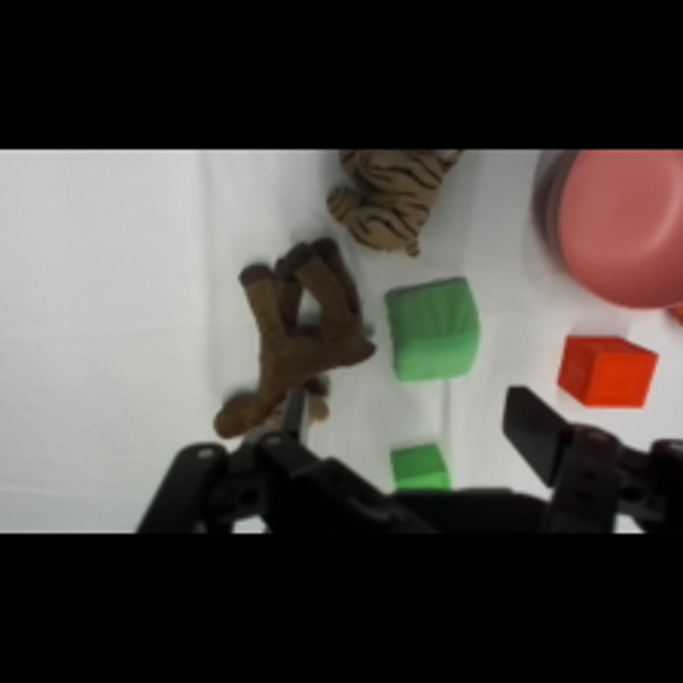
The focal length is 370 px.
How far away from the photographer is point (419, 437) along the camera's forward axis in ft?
1.440

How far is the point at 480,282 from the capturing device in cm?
37.6

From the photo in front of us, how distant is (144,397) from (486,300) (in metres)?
0.397

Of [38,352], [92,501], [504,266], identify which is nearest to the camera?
[504,266]

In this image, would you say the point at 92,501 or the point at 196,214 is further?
the point at 92,501

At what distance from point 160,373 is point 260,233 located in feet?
0.650

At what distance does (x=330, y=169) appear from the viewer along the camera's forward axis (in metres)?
0.344

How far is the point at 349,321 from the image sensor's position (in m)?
0.342

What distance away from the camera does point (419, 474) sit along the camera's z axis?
1.337 feet

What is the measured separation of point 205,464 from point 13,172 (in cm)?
42.3

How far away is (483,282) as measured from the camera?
37.6 cm

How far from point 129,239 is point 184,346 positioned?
4.72 inches

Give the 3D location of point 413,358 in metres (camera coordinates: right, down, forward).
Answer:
(0.070, 0.012, 0.366)

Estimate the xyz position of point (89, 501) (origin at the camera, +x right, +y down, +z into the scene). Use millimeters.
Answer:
(-331, 204, 483)

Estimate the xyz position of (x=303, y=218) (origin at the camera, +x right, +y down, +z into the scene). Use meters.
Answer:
(-0.038, -0.125, 0.358)

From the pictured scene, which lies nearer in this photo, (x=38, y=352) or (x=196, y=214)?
(x=196, y=214)

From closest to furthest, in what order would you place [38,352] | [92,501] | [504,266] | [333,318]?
1. [333,318]
2. [504,266]
3. [38,352]
4. [92,501]

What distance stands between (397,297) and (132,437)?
35.9 centimetres

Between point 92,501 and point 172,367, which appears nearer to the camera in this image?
point 172,367

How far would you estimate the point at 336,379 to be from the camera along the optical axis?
0.416 meters

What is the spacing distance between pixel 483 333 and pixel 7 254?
1.637 feet

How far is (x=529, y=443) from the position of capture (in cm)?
13.2

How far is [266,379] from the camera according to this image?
1.209 ft
